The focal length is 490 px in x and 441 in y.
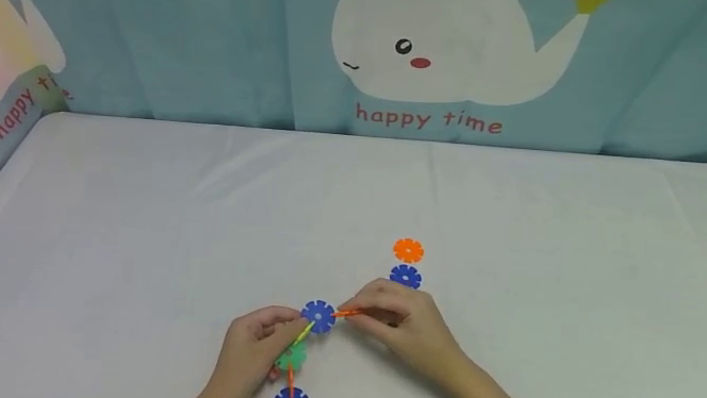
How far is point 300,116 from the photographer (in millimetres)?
666

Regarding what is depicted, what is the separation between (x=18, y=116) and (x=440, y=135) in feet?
1.94

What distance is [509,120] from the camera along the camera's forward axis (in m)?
0.65

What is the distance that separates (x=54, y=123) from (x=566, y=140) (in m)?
0.71

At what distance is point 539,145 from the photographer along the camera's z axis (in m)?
0.69

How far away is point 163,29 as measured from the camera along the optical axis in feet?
1.79

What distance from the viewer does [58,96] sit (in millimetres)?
680

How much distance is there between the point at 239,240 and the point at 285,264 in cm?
6.5

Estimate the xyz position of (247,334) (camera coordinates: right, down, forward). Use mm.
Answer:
(-98, 136, 460)

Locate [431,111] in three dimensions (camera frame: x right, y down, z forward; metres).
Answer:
(0.097, -0.125, 0.644)

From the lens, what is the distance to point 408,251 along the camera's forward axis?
1.918 feet

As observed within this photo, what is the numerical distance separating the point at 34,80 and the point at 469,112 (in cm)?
61.3

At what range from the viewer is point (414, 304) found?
1.538ft

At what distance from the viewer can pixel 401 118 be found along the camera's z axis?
0.66m

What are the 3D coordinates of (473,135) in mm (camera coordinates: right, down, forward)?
(155, -95, 679)

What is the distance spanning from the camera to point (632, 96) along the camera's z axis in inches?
24.27

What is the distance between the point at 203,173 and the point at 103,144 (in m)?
0.16

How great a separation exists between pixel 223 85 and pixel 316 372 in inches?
15.72
